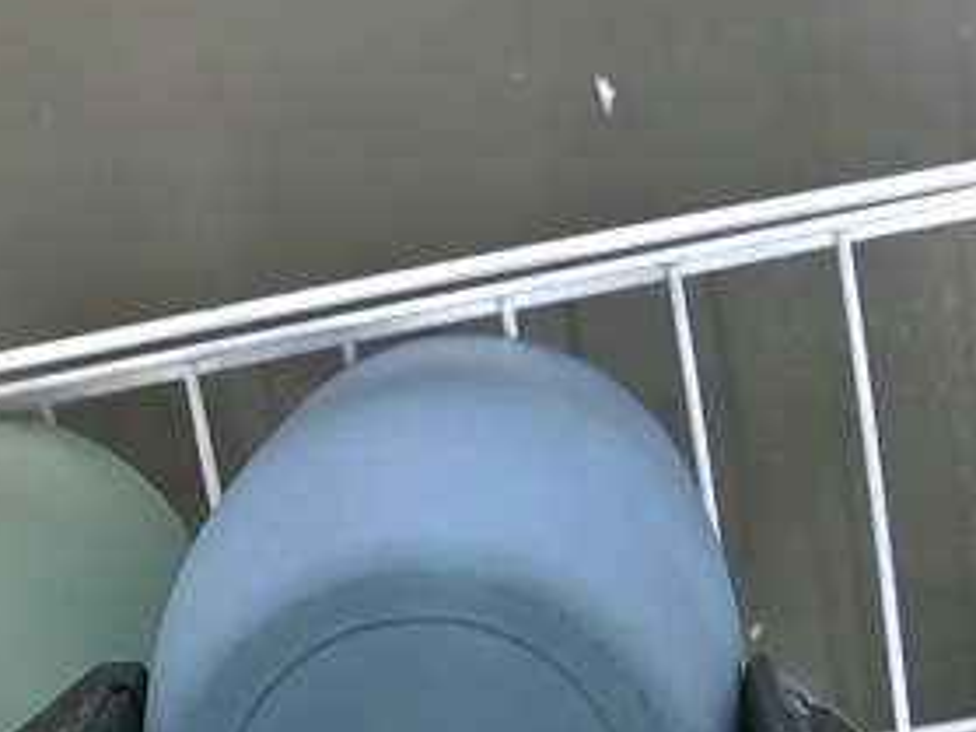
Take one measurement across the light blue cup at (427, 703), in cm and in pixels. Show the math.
Physical span ~ 5.4 cm
Edge pixels: (154, 678), (733, 731)
Span in pixels = sqrt((733 - 154)**2 + (731 - 678)**2) = 581 px
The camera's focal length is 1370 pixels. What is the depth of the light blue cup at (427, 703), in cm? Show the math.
Distance = focal length * physical span / span in pixels = 1370 * 5.4 / 581 = 12.7 cm
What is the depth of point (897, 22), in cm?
24.8
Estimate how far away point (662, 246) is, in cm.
25.6
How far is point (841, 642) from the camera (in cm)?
26.7
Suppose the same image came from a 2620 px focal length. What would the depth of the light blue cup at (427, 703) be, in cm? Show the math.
Distance = focal length * physical span / span in pixels = 2620 * 5.4 / 581 = 24.4 cm
